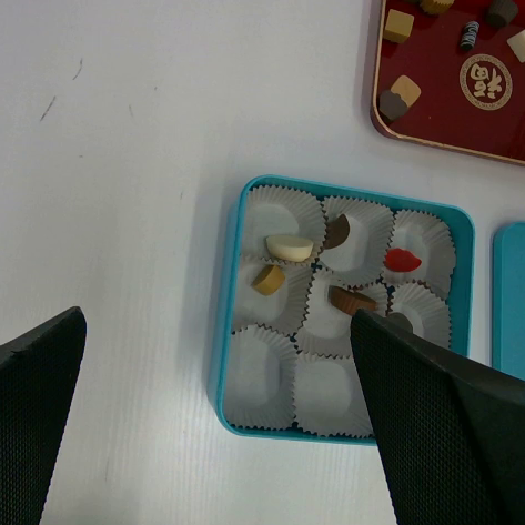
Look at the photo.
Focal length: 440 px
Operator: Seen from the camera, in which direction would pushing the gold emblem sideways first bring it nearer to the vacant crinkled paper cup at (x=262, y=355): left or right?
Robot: Left.
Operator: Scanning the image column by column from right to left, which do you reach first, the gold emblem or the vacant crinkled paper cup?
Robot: The gold emblem.
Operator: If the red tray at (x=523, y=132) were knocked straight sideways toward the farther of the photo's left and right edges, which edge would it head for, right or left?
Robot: Left.
